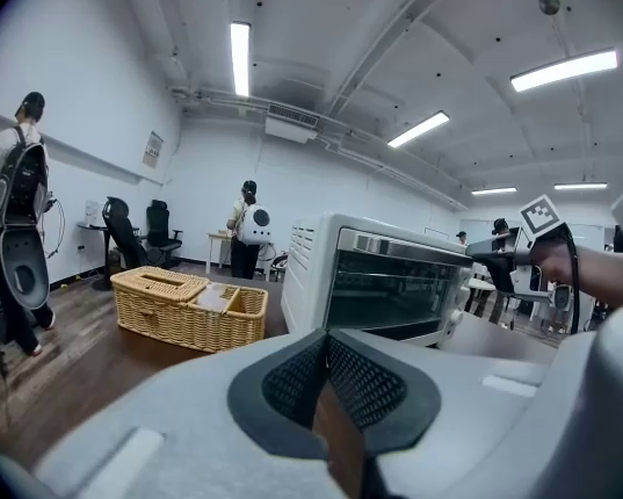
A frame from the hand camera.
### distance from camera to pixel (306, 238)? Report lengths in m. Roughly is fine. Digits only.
0.3

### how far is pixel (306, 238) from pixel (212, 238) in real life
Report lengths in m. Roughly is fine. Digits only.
2.7

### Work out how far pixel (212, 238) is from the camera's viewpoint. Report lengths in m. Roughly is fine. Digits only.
2.5

